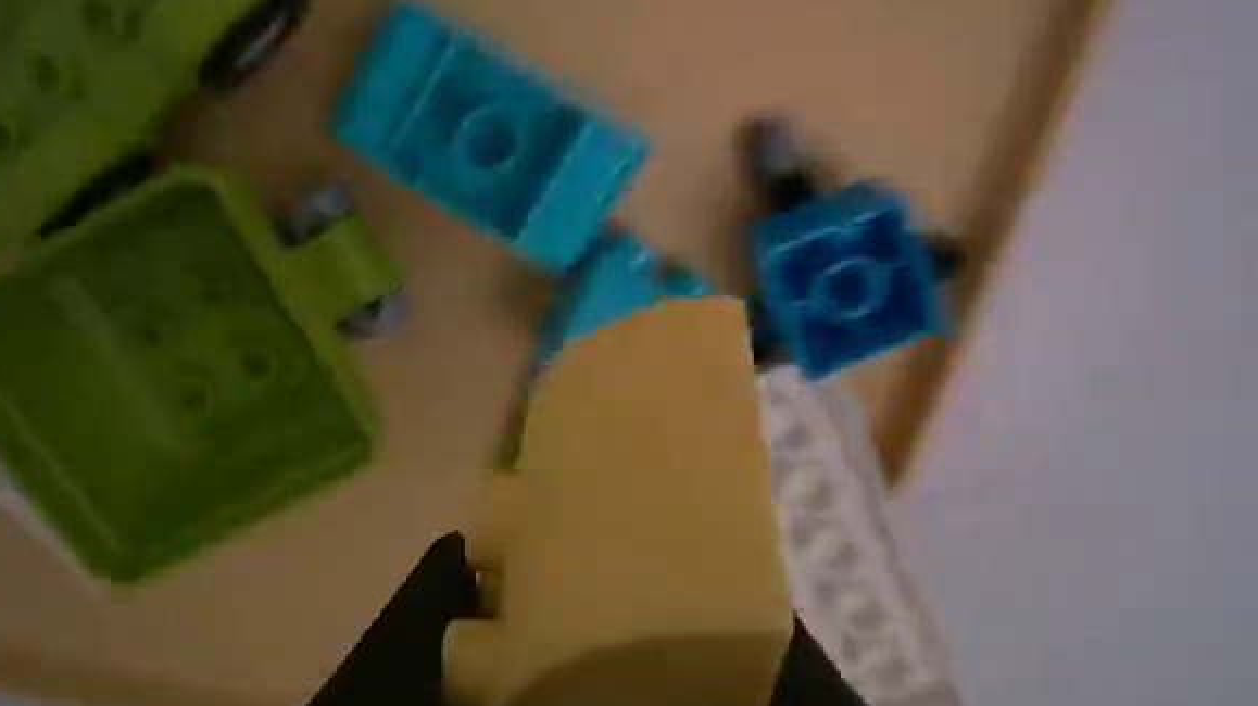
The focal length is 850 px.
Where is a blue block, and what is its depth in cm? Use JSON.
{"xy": [459, 120], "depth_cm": 17.0}
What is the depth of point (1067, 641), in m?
0.24
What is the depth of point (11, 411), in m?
0.16
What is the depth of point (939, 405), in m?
0.21
